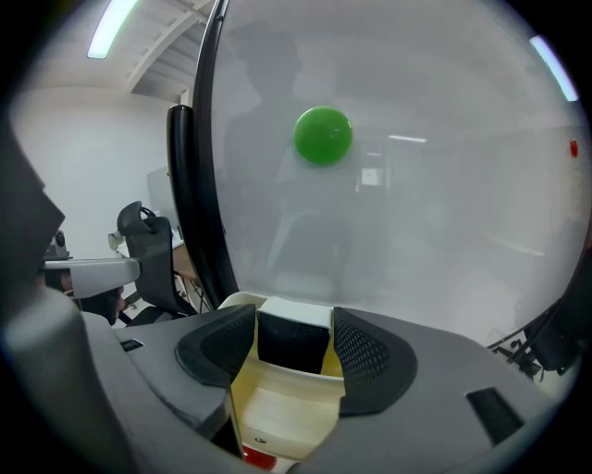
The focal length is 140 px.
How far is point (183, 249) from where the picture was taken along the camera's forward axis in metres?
0.930

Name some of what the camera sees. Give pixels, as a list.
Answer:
- eraser (292,350)
- green magnet (322,135)
- whiteboard box (277,407)

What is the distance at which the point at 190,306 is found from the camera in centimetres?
75.9

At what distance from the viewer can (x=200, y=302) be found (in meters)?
1.008

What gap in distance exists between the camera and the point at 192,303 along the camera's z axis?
1.039 metres

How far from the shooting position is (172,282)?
0.626m

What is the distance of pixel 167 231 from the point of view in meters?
0.590

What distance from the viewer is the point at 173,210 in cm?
159.2

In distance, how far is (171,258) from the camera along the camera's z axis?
0.615 metres
